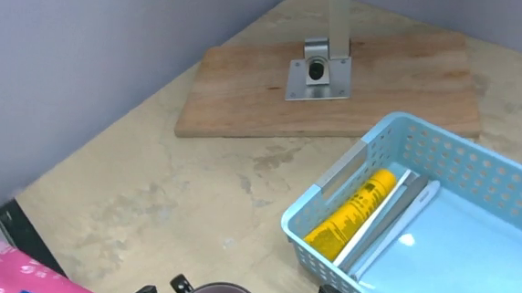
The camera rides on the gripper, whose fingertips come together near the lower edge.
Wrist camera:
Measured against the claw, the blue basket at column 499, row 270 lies right.
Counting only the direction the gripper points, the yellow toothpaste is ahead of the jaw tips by two hundred twenty-one millimetres.
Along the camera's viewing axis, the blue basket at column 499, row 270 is four hundred sixteen millimetres out.
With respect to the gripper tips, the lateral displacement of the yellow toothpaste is one hundred seven millimetres right.
